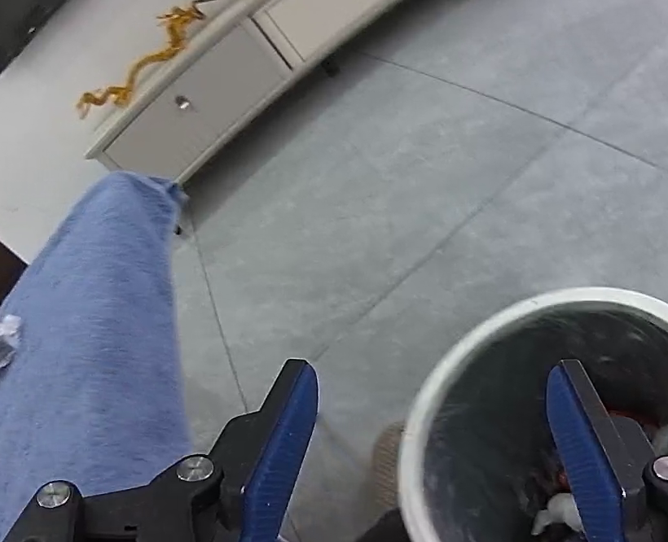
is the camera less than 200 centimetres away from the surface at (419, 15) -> yes
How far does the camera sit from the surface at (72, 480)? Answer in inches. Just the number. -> 9.2
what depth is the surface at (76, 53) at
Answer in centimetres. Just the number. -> 142.7
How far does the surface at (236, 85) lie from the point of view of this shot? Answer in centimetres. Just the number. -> 142.6
